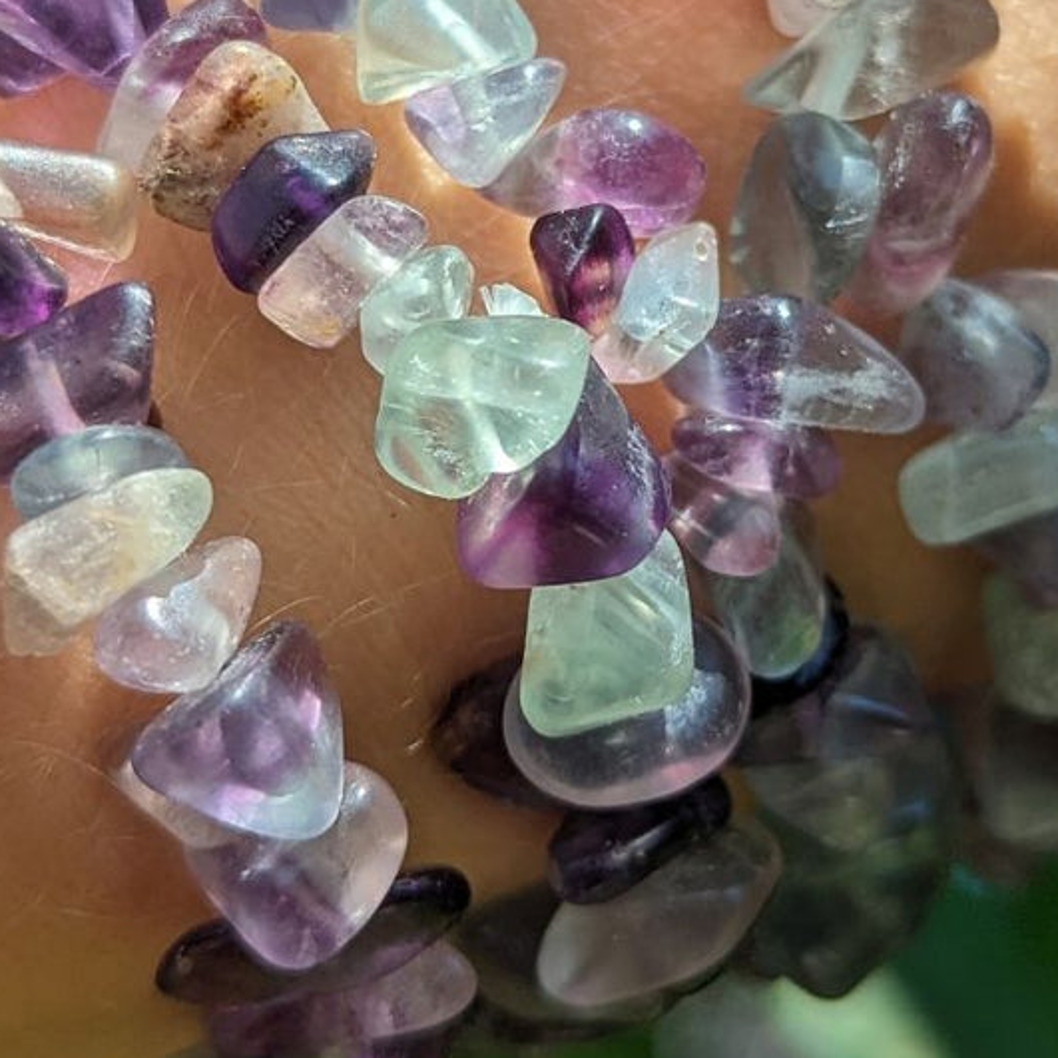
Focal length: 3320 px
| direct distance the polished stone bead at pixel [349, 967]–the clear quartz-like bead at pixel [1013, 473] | 0.03m |
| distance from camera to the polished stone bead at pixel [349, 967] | 0.12m |
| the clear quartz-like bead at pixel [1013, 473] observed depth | 0.12m |
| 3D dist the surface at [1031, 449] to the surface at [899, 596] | 0.01m |
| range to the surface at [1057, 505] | 0.12m |
